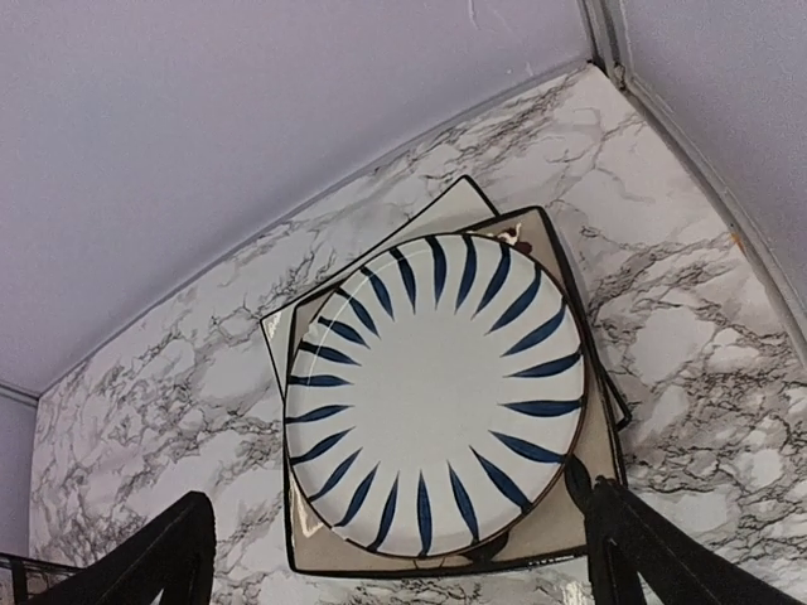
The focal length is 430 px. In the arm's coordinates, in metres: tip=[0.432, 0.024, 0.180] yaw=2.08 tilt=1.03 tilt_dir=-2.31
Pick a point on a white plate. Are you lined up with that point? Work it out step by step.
White plate: pixel (435, 400)
Where the gripper would land if lowered straight down: (517, 511)
Offset right in the image: about -0.047 m
Offset up in the image: about 0.070 m
Image right, in the arm's axes = (cos(yaw), sin(yaw)) = (cos(2.08), sin(2.08)) = (-0.487, 0.873)
Image up, in the arm's axes = (-sin(yaw), cos(yaw)) = (-0.873, -0.487)
Move = offset right * image right + offset up * image up = -0.047 * (-0.487, 0.873) + 0.070 * (-0.873, -0.487) = (-0.038, -0.075) m
New position = tip + move = (0.432, 0.024) + (-0.038, -0.075) = (0.394, -0.051) m
Distance to move = sqrt((-0.038)^2 + (-0.075)^2) = 0.084 m
Lined up (within 0.02 m)? 0.084 >= 0.02, so no
